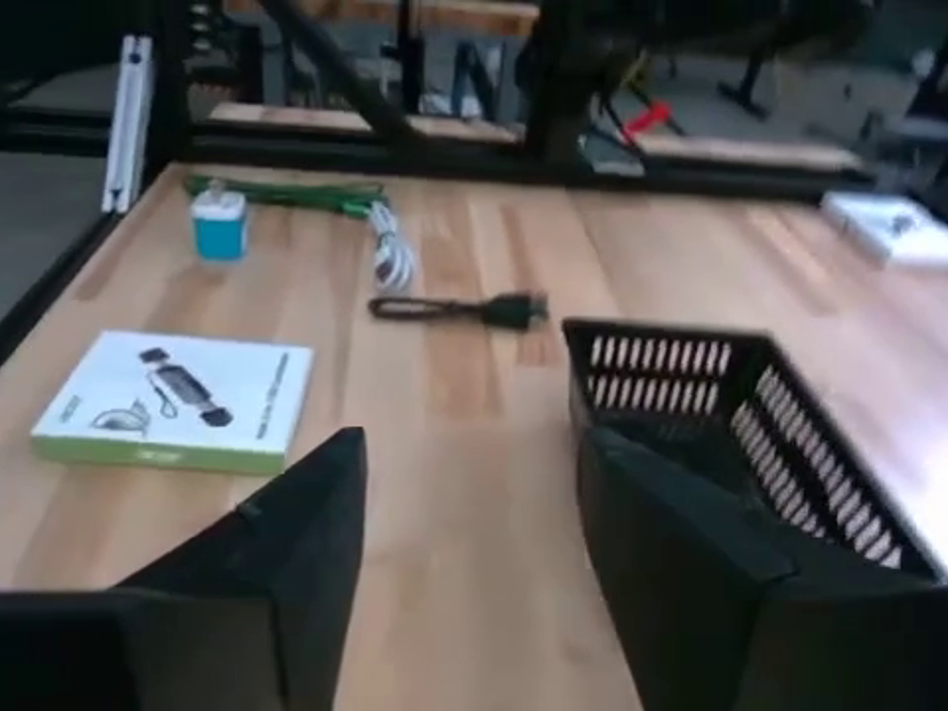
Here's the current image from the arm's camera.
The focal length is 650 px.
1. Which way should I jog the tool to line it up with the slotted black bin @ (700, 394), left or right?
right
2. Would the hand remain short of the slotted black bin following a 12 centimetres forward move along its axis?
yes
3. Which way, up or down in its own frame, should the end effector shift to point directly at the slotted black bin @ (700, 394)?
down
